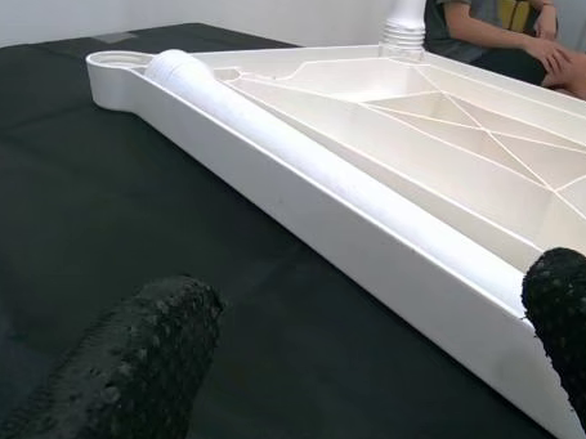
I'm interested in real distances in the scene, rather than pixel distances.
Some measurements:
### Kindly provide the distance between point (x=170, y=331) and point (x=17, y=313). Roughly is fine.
The distance is about 16cm.

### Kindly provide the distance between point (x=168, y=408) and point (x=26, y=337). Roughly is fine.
The distance is about 15cm.

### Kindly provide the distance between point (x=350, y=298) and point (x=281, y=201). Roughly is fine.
The distance is about 7cm.

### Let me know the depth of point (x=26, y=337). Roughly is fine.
Somewhere near 20cm.

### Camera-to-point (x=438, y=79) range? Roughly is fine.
I'd say 54cm.

